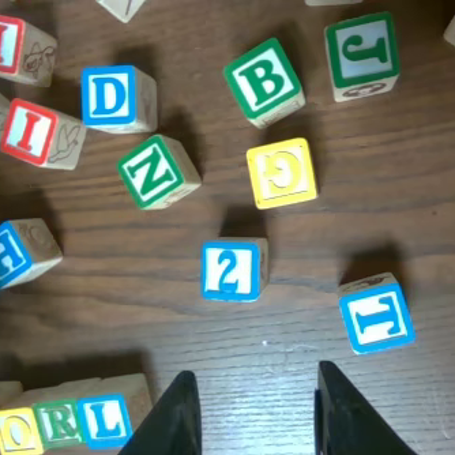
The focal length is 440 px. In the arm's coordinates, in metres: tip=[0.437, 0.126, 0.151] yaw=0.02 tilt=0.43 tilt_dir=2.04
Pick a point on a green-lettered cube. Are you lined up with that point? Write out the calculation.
Green-lettered cube: at (259, 74)
Spot straight below the gripper: (301, 294)
Offset right in the image ≈ -0.019 m
Offset up in the image ≈ 0.111 m
Image right, in the arm's axes = (cos(yaw), sin(yaw)) = (cos(0.02), sin(0.02)) = (1.000, 0.020)
Image up, in the arm's axes = (-sin(yaw), cos(yaw)) = (-0.020, 1.000)
Move = offset right × image right + offset up × image up = -0.019 × (1.000, 0.020) + 0.111 × (-0.020, 1.000) = (-0.021, 0.111) m
New position = tip + move = (0.437, 0.126) + (-0.021, 0.111) = (0.416, 0.237) m
Length of the move = √((-0.021)² + 0.111²) = 0.113 m
Lined up (within 0.02 m)? 0.113 ≥ 0.02, so no
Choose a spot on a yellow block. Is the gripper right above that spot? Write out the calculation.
Yellow block: at (281, 164)
Spot straight below the gripper: (301, 294)
Offset right in the image ≈ -0.008 m
Offset up in the image ≈ 0.068 m
Image right, in the arm's axes = (cos(yaw), sin(yaw)) = (cos(0.02), sin(0.02)) = (1.000, 0.020)
Image up, in the arm's axes = (-sin(yaw), cos(yaw)) = (-0.020, 1.000)
Move = offset right × image right + offset up × image up = -0.008 × (1.000, 0.020) + 0.068 × (-0.020, 1.000) = (-0.009, 0.068) m
New position = tip + move = (0.437, 0.126) + (-0.009, 0.068) = (0.428, 0.194) m
Length of the move = √((-0.009)² + 0.068²) = 0.069 m
Lined up (within 0.02 m)? 0.069 ≥ 0.02, so no
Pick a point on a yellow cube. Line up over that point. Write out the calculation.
Yellow cube: at (18, 433)
Spot straight below the gripper: (301, 294)
Offset right in the image ≈ -0.164 m
Offset up in the image ≈ -0.086 m
Image right, in the arm's axes = (cos(yaw), sin(yaw)) = (cos(0.02), sin(0.02)) = (1.000, 0.020)
Image up, in the arm's axes = (-sin(yaw), cos(yaw)) = (-0.020, 1.000)
Move = offset right × image right + offset up × image up = -0.164 × (1.000, 0.020) + (-0.086) × (-0.020, 1.000) = (-0.162, -0.089) m
New position = tip + move = (0.437, 0.126) + (-0.162, -0.089) = (0.275, 0.037) m
Length of the move = √((-0.162)² + (-0.089)²) = 0.185 m
Lined up to begin with (within 0.02 m)? 0.185 ≥ 0.02, so no
